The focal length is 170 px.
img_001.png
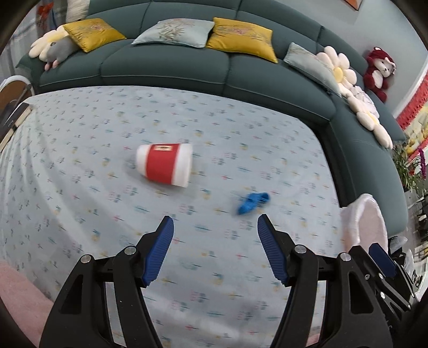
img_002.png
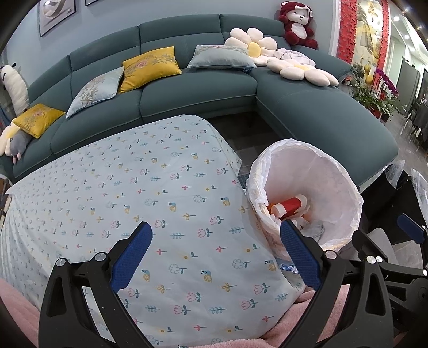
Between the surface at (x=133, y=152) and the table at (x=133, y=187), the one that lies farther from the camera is the surface at (x=133, y=152).
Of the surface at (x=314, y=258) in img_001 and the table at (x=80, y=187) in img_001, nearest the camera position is the surface at (x=314, y=258) in img_001.
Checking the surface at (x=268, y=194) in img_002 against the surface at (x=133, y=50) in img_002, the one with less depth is the surface at (x=268, y=194) in img_002.
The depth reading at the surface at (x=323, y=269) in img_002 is 2.2 inches.
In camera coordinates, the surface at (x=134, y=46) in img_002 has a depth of 37.8 inches.
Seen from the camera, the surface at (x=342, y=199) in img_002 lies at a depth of 11.8 inches.
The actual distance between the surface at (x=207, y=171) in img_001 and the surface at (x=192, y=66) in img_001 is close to 25.5 inches.
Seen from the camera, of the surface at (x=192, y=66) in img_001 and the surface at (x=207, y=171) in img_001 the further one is the surface at (x=192, y=66) in img_001.
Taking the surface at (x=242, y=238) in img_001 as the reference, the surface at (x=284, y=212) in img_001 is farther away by 1.5 inches.
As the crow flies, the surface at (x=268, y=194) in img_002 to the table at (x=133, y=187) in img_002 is 13.6 inches.
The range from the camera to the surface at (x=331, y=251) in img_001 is 9.9 inches.
